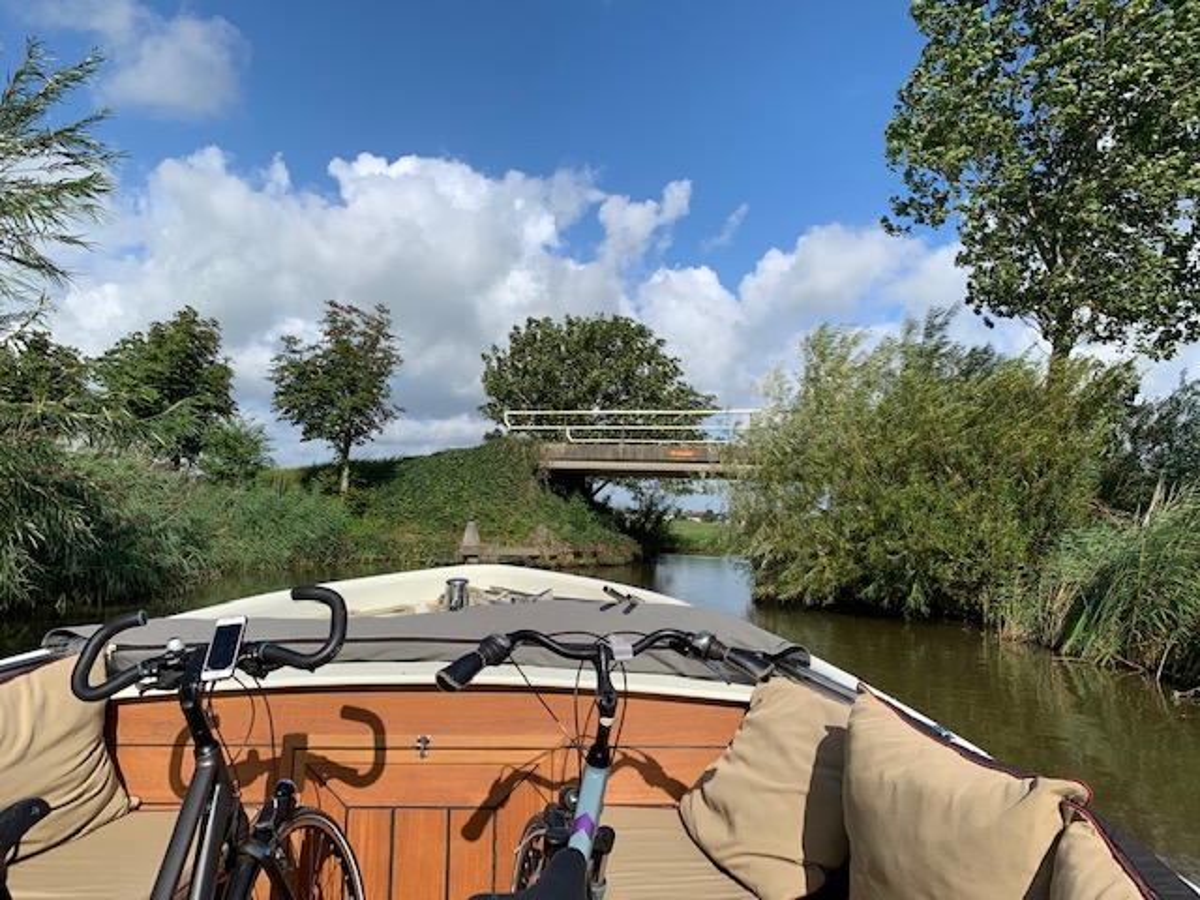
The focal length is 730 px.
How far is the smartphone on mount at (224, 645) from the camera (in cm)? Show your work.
Endpoints: (231, 617), (214, 682)
Real size ≈ 14.0 cm
Apparent size = √((231 − 214)² + (682 − 617)²) = 67 px
Distance from the camera = focal length × real size ÷ apparent size = 730 × 14.0 ÷ 67 = 152.5 cm
